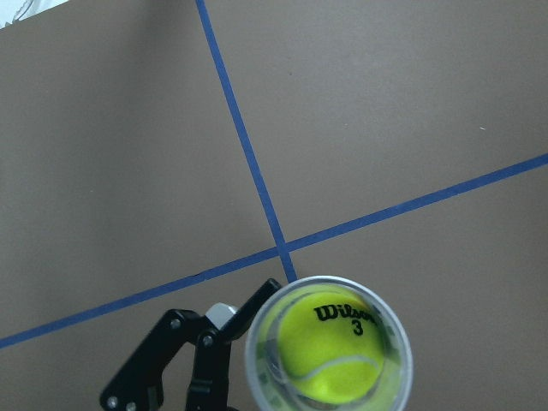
> What's the depth of point x=510, y=60 in this frame? Answer in cm. Just the number.
41.7
> closer one? point x=526, y=366 / point x=14, y=80
point x=526, y=366
> How far into the scene is point x=487, y=262, counting from the camera? Answer in cm. Just the number.
38.0
